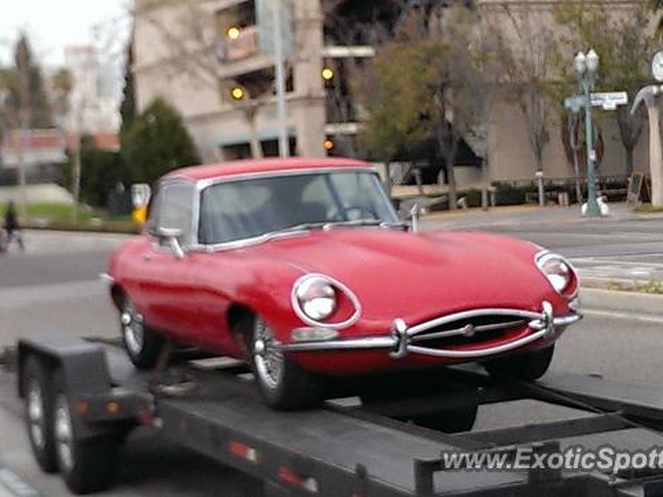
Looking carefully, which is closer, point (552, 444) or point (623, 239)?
point (552, 444)

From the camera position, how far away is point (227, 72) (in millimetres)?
67509

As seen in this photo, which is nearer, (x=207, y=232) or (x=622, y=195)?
(x=207, y=232)

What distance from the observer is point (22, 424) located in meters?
10.4

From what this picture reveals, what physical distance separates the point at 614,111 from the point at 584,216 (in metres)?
13.8

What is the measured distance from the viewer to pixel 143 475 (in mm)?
8393

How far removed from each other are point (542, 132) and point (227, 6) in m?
23.2

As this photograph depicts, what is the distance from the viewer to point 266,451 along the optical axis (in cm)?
565

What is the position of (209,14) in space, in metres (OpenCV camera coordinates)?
(-6.18, -11.84, 63.70)

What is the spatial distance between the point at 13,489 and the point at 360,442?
3.40m

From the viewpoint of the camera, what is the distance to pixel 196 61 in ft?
190

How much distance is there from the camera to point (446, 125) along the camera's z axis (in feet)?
171

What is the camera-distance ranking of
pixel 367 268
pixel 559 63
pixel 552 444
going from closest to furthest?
pixel 552 444, pixel 367 268, pixel 559 63

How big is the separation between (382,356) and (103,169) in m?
72.7

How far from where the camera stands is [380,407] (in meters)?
6.57

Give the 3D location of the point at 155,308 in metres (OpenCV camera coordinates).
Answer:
(-1.18, 0.40, 8.42)

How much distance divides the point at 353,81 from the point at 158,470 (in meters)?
45.8

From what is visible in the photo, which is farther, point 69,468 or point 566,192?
point 566,192

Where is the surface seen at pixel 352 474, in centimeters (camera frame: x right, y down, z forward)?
(8, 88, 492)

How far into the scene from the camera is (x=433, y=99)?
168 ft

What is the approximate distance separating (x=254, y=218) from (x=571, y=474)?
142 inches

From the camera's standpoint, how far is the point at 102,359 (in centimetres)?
766

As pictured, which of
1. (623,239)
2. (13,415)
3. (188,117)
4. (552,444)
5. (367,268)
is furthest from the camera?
(188,117)
